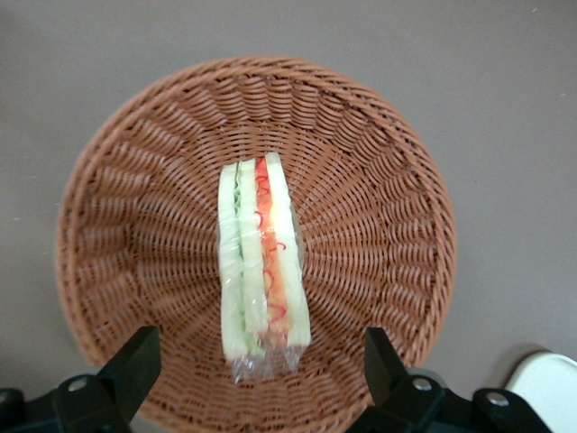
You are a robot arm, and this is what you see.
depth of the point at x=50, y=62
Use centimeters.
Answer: 28.8
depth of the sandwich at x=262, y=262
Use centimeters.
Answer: 20.7
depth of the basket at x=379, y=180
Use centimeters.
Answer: 29.2
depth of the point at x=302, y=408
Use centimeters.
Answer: 28.1
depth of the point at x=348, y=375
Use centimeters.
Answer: 28.9
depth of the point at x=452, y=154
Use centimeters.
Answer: 31.5
